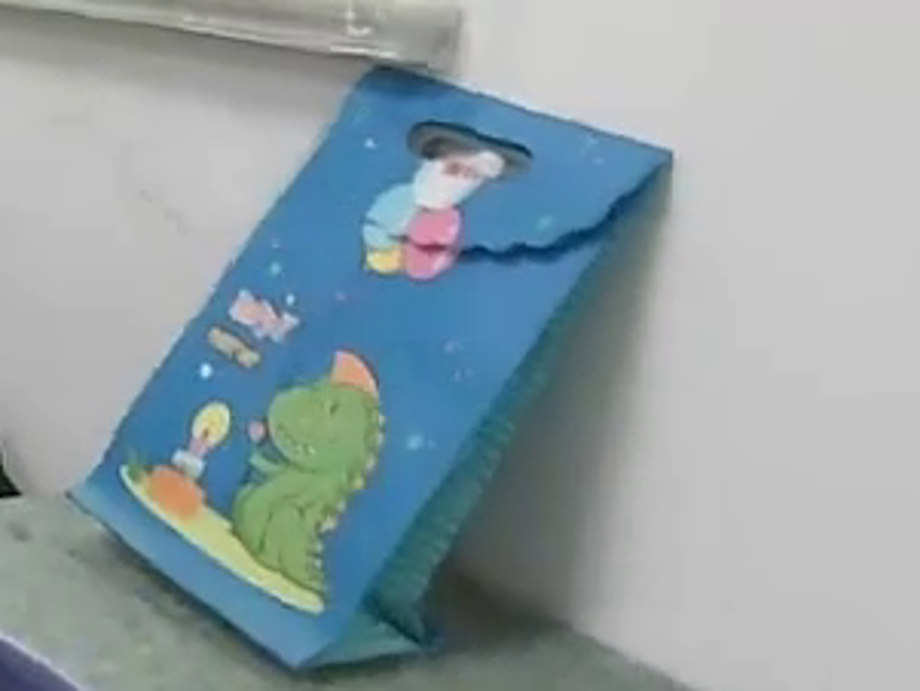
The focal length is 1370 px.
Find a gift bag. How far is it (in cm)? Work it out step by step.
Pixel: (380, 362)
Endpoints: (217, 616), (537, 113)
Size in the image = √((537 − 217)² + (616 − 113)²) = 596 px
Real size ≈ 26.0 cm
Distance from the camera = focal length × real size / size in the image = 1370 × 26.0 / 596 = 59.8 cm
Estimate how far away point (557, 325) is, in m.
0.565
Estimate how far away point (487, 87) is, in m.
0.637
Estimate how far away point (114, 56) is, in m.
0.858
